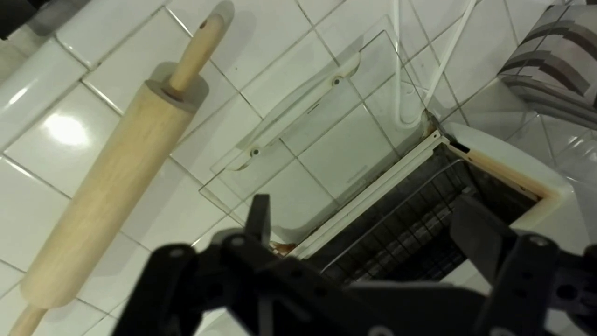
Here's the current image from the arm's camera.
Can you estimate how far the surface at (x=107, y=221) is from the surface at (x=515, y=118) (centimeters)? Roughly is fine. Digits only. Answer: 58
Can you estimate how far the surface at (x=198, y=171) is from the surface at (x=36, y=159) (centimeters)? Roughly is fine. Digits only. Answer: 17
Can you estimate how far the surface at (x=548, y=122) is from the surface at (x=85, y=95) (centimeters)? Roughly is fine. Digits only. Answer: 66
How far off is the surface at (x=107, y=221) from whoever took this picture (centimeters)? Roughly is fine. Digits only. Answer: 35
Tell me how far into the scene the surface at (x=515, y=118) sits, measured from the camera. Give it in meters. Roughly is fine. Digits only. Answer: 0.54
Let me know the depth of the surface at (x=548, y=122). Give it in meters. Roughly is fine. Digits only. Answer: 0.56
